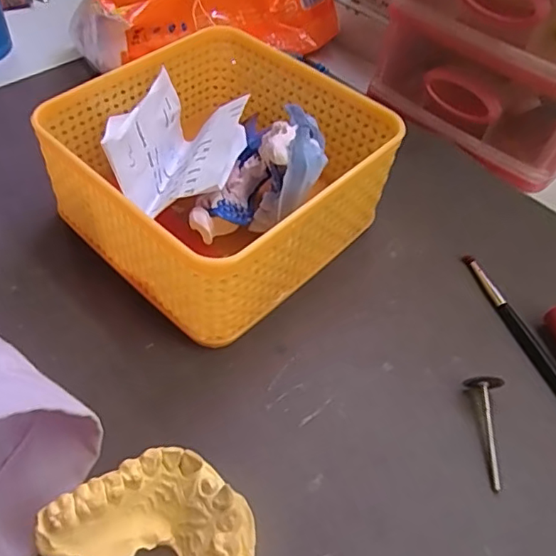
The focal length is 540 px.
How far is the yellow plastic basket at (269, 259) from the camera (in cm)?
27.3
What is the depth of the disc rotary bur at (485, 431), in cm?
22.0
